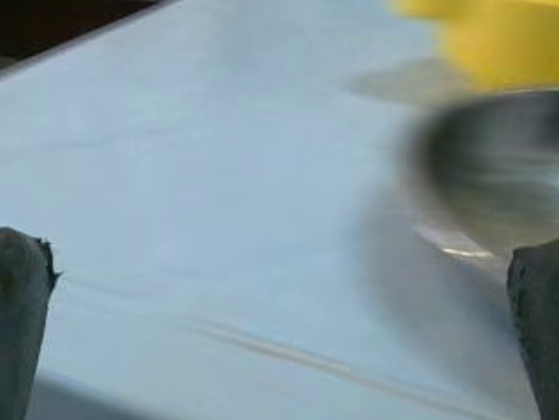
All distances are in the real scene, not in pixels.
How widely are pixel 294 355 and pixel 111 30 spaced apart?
0.996 feet

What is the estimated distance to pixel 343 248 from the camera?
0.21 metres

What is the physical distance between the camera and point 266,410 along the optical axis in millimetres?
156

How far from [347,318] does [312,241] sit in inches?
1.45

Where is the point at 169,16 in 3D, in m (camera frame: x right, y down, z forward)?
(-0.070, -0.123, 0.453)

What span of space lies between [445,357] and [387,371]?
1.6cm

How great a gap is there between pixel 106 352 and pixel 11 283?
88 mm

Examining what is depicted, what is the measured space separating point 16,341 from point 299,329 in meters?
0.10

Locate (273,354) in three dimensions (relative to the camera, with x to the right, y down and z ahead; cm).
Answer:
(-0.2, 3.5, 17.3)

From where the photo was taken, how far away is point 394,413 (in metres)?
0.16

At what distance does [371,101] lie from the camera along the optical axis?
1.066 ft

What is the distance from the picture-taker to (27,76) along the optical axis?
1.113ft

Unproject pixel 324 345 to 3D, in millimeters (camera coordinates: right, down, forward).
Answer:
(11, 34, 176)

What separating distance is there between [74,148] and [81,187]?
0.03m

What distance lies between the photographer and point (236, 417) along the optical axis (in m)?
0.15

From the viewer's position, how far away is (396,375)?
16.8 cm

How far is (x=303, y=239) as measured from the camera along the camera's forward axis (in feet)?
0.71

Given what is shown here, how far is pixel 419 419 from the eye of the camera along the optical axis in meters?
0.16
